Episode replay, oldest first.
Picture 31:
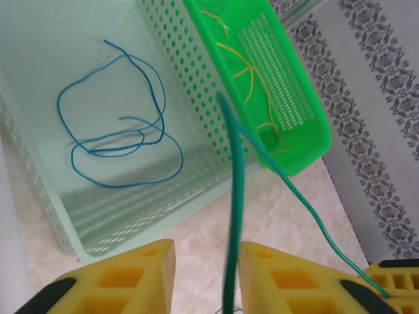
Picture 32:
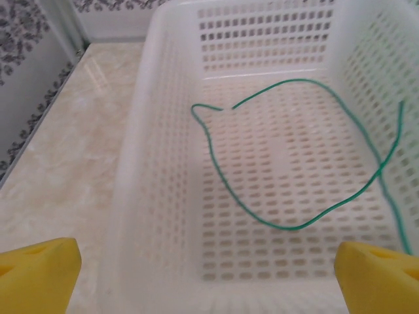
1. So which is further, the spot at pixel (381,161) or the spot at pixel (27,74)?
the spot at pixel (27,74)
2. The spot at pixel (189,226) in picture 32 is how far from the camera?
250 mm
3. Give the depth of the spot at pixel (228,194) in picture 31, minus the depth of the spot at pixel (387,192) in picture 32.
161 mm
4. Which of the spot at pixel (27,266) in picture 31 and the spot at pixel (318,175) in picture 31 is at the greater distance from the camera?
the spot at pixel (318,175) in picture 31
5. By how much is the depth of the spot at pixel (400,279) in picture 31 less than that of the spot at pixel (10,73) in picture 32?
203 mm
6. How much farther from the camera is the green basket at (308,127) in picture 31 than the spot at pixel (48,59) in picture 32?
70 mm
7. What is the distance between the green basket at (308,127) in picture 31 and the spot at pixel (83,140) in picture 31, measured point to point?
421 mm
